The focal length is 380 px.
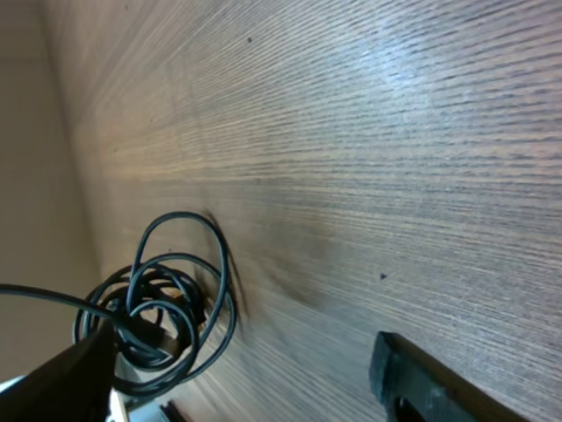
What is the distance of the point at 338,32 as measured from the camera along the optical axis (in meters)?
0.17

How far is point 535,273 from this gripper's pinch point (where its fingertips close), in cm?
9.9

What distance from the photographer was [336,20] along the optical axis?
0.553 ft

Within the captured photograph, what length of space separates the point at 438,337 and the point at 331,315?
64 mm

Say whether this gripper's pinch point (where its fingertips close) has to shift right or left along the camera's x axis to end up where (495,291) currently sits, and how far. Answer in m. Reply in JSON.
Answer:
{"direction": "right", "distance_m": 0.085}

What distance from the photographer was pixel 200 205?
0.32m

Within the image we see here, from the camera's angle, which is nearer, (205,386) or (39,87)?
(205,386)

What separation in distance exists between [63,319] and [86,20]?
64.0 centimetres

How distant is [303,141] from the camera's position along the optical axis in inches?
7.98

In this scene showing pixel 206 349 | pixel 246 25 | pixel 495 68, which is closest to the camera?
pixel 495 68

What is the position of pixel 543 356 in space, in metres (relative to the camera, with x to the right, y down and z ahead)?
(0.088, 0.049, 0.135)

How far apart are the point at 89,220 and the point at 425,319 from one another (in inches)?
30.93

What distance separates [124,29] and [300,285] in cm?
32.1

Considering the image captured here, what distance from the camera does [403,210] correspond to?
0.17 m

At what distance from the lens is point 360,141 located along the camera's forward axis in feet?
0.57

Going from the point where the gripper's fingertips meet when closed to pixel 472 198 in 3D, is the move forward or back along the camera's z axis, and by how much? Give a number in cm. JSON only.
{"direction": "forward", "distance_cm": 4.6}

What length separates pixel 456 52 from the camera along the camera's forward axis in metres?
0.13

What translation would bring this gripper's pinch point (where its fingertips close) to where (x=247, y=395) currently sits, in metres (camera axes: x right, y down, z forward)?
(-0.022, 0.129, 0.241)

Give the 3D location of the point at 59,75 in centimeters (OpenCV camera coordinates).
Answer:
(-43.8, -26.7, 71.0)

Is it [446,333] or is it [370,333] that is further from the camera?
[370,333]

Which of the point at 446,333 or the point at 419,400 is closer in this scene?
the point at 419,400

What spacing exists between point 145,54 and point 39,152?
1.875 ft

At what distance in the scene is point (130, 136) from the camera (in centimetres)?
43.5

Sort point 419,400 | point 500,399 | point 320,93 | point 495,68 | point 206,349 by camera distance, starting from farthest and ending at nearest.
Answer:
point 206,349 > point 320,93 > point 500,399 > point 495,68 > point 419,400

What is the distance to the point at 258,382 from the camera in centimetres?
31.2

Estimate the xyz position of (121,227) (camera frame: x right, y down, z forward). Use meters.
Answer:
(-0.250, 0.027, 0.575)

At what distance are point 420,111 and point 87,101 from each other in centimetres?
56.8
